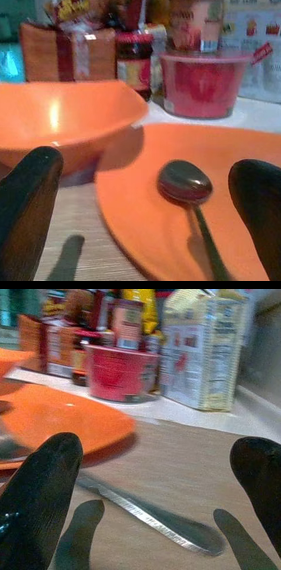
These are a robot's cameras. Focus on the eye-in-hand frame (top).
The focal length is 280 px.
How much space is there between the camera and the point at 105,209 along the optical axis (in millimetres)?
184

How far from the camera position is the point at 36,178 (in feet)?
0.250

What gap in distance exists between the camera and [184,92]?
1.245 feet

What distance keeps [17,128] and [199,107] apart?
0.235m

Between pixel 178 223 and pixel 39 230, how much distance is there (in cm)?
11.9

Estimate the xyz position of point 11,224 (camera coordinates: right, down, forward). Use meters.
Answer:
(-0.028, 0.019, 0.059)

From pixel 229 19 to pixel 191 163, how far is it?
1.045 ft

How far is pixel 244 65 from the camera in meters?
0.368

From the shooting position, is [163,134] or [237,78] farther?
[237,78]

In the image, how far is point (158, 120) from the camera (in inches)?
15.48

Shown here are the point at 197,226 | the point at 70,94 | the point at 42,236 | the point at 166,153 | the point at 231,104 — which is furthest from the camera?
the point at 231,104

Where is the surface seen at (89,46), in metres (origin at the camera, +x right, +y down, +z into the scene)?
(-0.085, -0.156, 0.459)

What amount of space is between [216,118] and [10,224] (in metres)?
0.366

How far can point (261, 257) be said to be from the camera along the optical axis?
87mm

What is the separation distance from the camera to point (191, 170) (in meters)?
0.229

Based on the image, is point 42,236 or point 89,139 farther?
point 89,139

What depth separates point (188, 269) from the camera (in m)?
0.142

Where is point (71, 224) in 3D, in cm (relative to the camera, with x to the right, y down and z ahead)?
(-4.8, 5.9, 18.8)

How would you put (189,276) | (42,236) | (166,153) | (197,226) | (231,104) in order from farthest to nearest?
1. (231,104)
2. (166,153)
3. (197,226)
4. (189,276)
5. (42,236)

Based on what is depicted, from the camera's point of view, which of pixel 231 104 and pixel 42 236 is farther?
pixel 231 104

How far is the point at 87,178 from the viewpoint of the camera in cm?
24.1

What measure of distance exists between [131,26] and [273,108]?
266mm

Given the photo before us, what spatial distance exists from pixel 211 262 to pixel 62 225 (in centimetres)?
10.0
